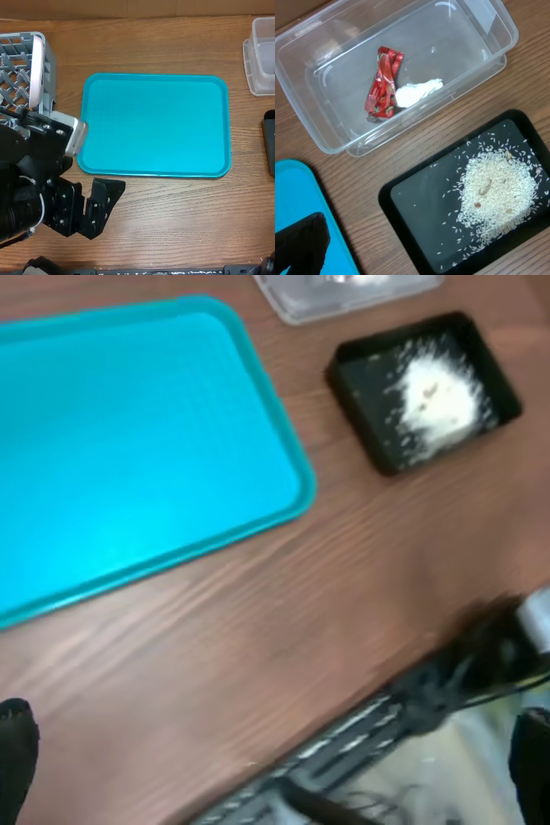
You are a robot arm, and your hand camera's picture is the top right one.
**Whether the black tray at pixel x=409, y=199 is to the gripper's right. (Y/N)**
N

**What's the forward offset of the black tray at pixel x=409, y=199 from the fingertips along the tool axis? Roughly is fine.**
Around 27 centimeters to go.

